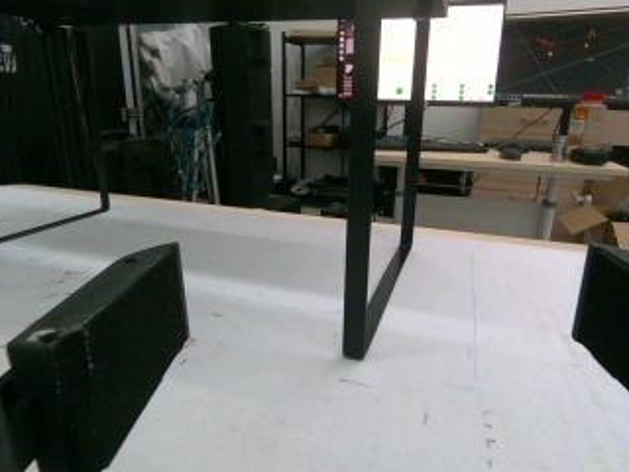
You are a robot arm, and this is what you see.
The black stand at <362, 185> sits 19.8 centimetres from the camera.
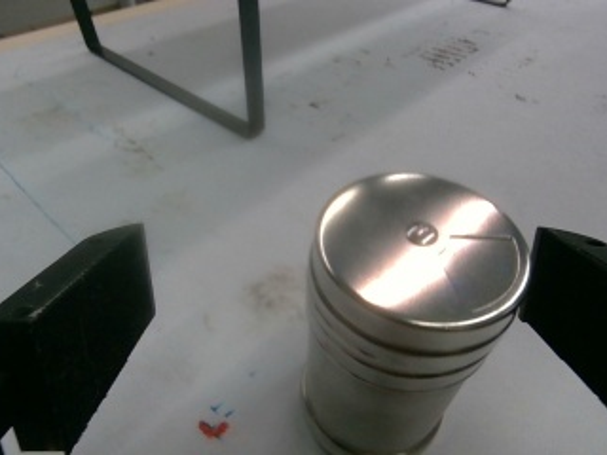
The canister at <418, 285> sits 7.7 centimetres from the camera.
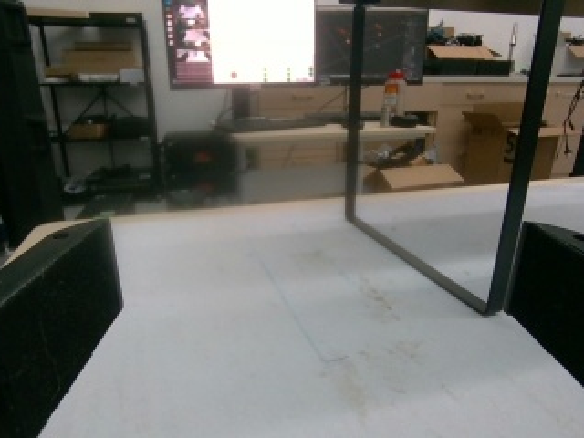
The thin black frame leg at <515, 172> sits 21.9 centimetres from the camera.
